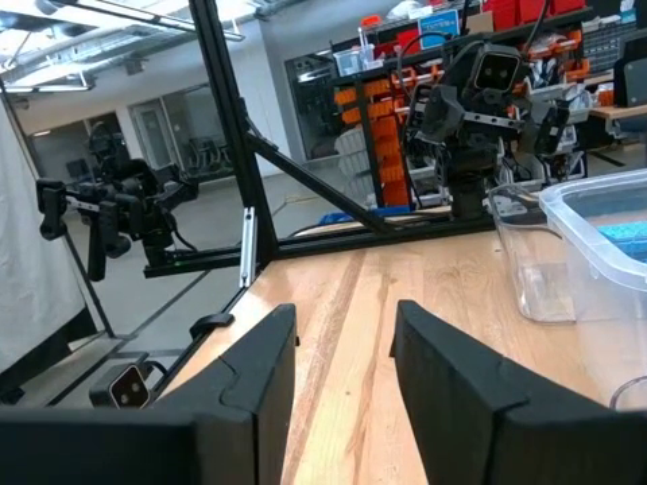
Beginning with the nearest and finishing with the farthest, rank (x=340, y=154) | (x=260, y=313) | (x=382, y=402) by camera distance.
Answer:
(x=382, y=402), (x=260, y=313), (x=340, y=154)

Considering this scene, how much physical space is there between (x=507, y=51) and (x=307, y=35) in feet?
16.553

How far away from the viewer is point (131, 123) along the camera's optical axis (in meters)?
5.109

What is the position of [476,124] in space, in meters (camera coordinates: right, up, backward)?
(0.191, 0.148, -0.557)

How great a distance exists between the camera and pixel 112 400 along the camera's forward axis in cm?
39.6

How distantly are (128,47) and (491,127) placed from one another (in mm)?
5350

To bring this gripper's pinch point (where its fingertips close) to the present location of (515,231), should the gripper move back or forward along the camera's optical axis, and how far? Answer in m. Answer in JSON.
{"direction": "forward", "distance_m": 0.373}

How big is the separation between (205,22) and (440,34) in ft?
5.516

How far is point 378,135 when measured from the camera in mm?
2738

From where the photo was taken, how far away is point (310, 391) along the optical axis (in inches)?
16.17

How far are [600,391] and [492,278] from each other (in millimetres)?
228

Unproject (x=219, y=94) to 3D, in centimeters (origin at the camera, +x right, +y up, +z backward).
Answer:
(-17.7, 24.9, -72.8)

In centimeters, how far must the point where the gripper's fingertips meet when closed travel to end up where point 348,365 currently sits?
34.8

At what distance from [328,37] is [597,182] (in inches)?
205.70

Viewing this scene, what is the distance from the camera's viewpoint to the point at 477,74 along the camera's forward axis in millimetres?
554

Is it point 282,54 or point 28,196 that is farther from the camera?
point 282,54

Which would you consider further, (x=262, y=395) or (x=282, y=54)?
(x=282, y=54)

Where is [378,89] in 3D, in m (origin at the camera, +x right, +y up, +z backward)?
(0.319, 0.907, -2.615)

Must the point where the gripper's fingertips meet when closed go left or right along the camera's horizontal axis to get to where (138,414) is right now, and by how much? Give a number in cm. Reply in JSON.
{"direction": "left", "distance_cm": 1.9}

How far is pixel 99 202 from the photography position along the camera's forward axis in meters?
0.741

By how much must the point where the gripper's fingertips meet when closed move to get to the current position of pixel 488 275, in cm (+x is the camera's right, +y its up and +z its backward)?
(20.5, -2.3, -45.7)

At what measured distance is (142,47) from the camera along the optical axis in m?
4.867

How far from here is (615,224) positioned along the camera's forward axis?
0.353 meters

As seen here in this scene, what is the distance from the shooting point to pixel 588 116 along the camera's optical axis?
208.9cm

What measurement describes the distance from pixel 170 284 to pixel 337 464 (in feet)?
11.129

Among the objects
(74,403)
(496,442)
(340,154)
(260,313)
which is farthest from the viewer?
(340,154)

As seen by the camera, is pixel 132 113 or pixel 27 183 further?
pixel 132 113
